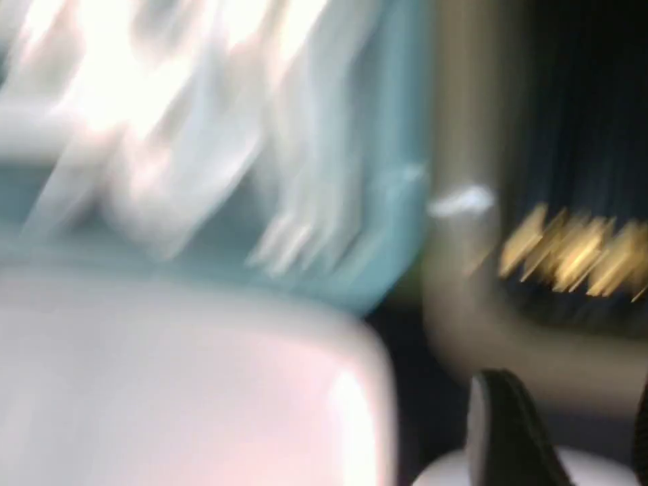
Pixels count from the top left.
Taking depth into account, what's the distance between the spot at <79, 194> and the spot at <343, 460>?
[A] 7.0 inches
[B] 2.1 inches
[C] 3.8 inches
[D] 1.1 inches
A
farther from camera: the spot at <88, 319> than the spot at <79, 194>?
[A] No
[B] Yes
B
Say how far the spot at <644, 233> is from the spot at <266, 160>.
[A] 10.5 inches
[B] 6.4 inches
B
